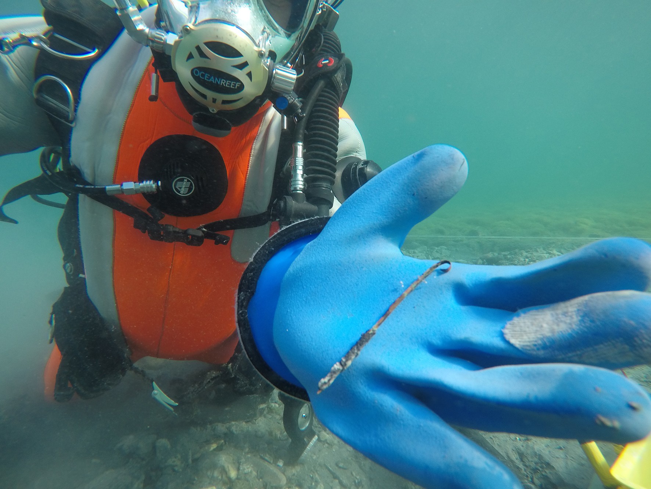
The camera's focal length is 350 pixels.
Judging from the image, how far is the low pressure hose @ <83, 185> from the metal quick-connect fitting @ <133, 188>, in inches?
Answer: Looks like 2.9in.
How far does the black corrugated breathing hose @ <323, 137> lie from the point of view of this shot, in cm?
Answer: Maybe 45.9cm.
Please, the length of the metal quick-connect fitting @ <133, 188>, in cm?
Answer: About 6.4cm.
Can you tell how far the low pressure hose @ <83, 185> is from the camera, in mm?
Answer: The depth is 428mm.
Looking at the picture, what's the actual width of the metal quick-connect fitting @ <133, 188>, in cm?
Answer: Just about 1.5cm.
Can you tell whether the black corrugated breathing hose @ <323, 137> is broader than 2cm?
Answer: Yes
